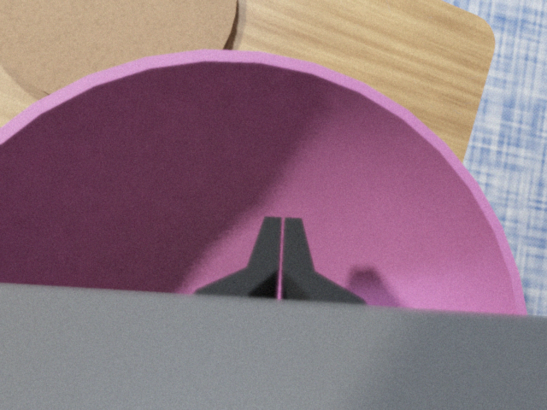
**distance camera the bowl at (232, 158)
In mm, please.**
111 millimetres

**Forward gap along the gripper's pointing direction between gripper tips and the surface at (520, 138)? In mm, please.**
76 millimetres

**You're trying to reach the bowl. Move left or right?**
left

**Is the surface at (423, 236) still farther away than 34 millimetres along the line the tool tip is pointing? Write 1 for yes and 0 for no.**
0

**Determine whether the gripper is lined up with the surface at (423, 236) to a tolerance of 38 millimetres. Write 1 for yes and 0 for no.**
0

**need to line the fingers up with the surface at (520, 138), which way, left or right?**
right

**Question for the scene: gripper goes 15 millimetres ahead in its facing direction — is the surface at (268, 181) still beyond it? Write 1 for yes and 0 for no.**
1

